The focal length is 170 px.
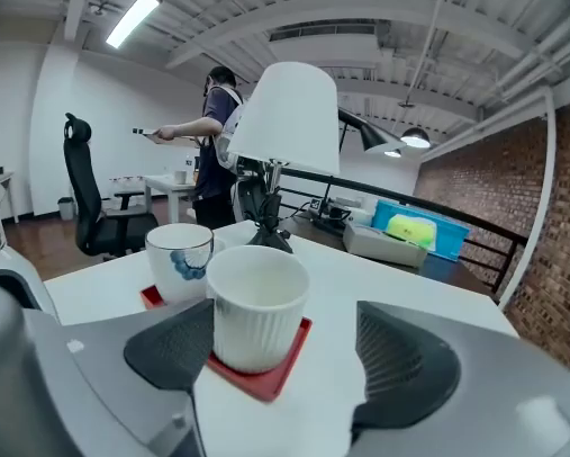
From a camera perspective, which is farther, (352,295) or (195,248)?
(352,295)

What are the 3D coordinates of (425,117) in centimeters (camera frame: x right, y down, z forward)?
(351.3, -270.1, 302.8)

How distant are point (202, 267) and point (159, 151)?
13.520ft

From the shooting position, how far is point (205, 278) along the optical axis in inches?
7.21

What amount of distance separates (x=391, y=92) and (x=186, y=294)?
13.525 ft

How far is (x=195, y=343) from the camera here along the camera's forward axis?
70mm

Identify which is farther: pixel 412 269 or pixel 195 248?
pixel 412 269

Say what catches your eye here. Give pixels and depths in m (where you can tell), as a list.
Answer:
- white shade (285, 121): 0.219 m
- person (215, 127)
- white ribbed cup (256, 306)

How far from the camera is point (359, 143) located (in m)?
4.767

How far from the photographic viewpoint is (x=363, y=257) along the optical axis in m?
0.465

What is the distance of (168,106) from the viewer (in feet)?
8.940

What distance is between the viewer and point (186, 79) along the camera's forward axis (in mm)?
2762

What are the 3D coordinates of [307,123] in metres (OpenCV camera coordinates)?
(0.033, -0.152, 0.221)

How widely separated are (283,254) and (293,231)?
0.414 metres

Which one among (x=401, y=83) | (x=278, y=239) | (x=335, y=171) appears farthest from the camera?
(x=401, y=83)

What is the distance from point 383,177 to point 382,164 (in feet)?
1.310

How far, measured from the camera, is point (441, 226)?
0.557 metres

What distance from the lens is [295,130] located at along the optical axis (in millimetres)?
219
